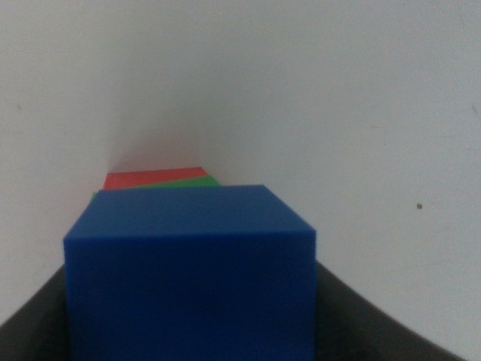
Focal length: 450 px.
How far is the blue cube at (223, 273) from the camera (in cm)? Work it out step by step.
Physical span: about 5.5 cm
Edges: (65, 273), (316, 273)
Span in pixels = 316 - 65 = 251 px
Distance = focal length * physical span / span in pixels = 450 * 5.5 / 251 = 9.9 cm
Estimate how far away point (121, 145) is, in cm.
23.4
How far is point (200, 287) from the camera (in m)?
0.10
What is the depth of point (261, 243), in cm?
9.7
